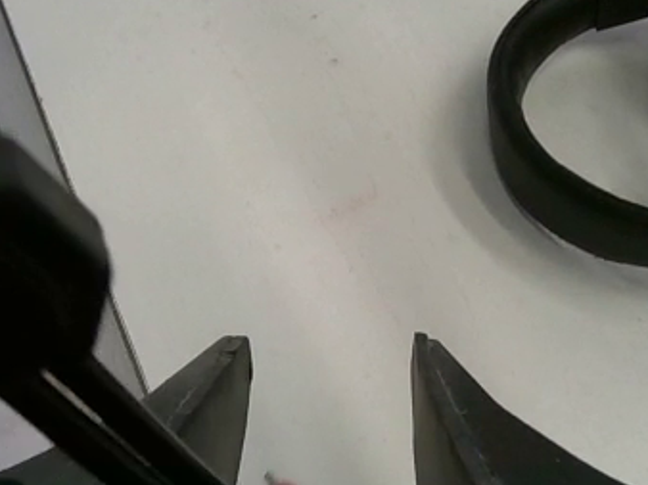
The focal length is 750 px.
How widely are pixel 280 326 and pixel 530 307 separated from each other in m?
0.095

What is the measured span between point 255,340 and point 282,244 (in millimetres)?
44

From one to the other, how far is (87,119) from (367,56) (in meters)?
0.134

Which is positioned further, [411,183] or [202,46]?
[202,46]

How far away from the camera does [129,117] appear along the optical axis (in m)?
0.350

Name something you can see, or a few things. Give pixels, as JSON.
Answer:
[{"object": "thin black cable", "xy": [188, 472]}]

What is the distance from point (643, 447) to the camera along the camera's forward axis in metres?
0.249

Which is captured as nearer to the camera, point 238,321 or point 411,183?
point 238,321

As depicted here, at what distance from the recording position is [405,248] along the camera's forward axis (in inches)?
11.85

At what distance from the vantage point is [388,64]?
0.362 metres

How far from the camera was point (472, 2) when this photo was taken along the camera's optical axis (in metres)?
0.385

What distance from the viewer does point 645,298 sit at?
11.12 inches

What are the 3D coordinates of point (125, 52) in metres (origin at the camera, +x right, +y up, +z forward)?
(-0.097, 0.093, 0.375)

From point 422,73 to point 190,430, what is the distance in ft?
0.943

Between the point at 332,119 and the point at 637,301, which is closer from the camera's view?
the point at 637,301

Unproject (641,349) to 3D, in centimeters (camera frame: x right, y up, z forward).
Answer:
(11.7, -4.0, 27.0)

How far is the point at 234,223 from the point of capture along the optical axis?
31.2 centimetres

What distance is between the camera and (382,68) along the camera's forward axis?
0.360m
